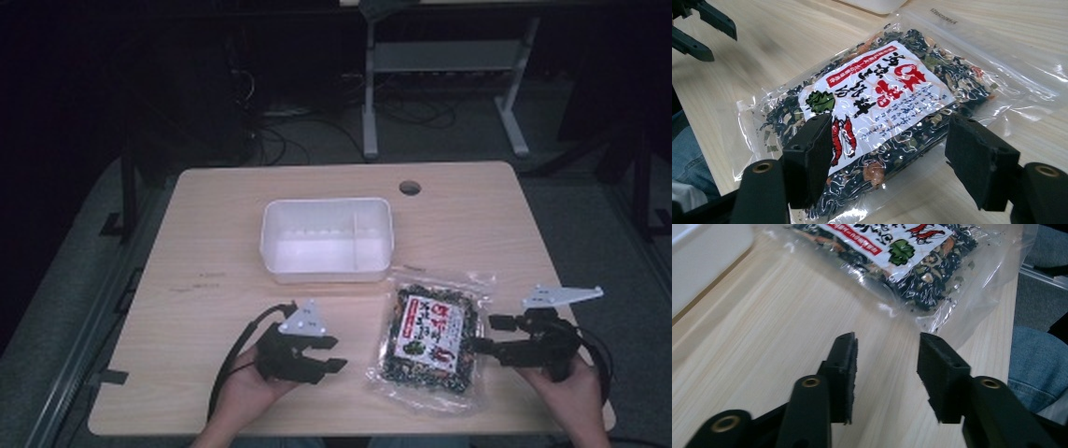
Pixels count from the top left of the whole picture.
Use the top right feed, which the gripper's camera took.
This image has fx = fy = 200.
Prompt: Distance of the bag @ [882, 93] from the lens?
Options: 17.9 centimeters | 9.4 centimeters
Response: 17.9 centimeters

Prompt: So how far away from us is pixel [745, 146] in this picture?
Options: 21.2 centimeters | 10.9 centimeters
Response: 21.2 centimeters

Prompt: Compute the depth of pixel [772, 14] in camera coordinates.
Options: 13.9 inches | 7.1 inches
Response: 13.9 inches

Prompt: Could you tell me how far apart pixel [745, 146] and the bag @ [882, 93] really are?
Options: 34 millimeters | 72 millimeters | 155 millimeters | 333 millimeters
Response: 155 millimeters

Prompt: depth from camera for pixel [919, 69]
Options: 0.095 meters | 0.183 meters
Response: 0.183 meters

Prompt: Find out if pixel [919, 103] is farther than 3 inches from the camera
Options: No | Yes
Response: Yes

